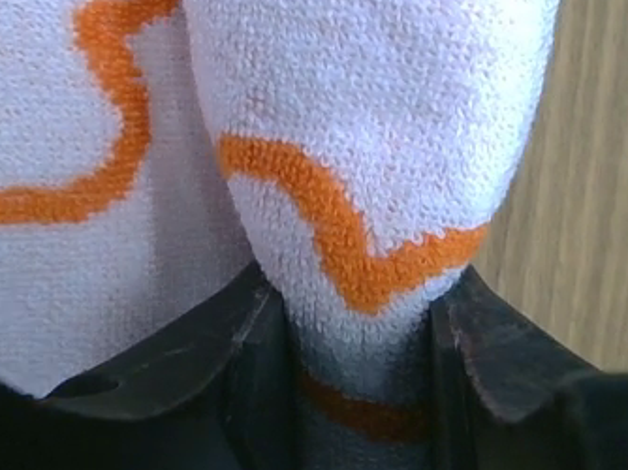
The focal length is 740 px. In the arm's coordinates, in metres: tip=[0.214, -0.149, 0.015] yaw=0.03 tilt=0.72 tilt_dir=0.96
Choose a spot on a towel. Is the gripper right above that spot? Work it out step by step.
Towel: at (53, 134)
Where the gripper would land: (345, 225)
Error right in the picture ≈ -0.054 m
Error up in the picture ≈ 0.030 m
Picture right, in the arm's axes = (cos(yaw), sin(yaw)) = (cos(0.03), sin(0.03)) = (1.000, 0.030)
Picture up, in the arm's axes = (-sin(yaw), cos(yaw)) = (-0.030, 1.000)
Move = error right × picture right + error up × picture up = -0.054 × (1.000, 0.030) + 0.030 × (-0.030, 1.000) = (-0.055, 0.028) m
New position = tip + move = (0.214, -0.149) + (-0.055, 0.028) = (0.159, -0.121) m
Length of the move = √((-0.055)² + 0.028²) = 0.062 m
Lined up (within 0.02 m)? 0.062 ≥ 0.02, so no
